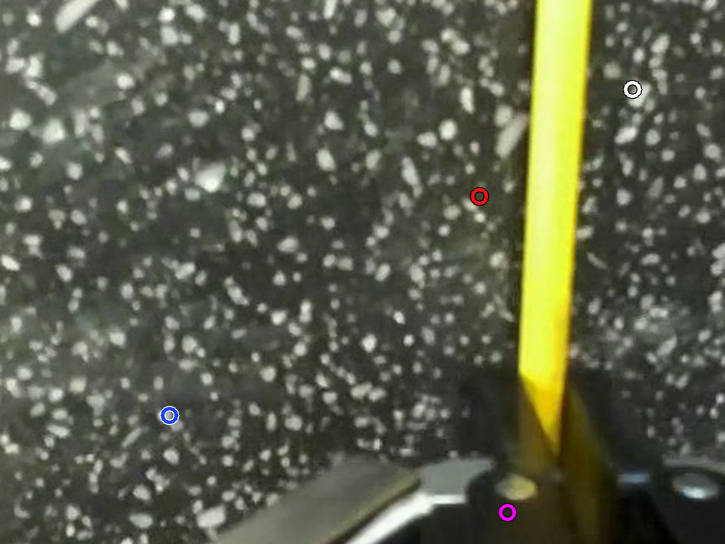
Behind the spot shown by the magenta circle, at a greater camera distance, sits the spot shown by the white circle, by 4 cm.
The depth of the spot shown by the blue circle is 16 cm.
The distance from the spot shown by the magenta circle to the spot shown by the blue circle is 6 cm.
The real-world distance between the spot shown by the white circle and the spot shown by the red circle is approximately 3 cm.
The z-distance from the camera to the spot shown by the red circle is 16 cm.
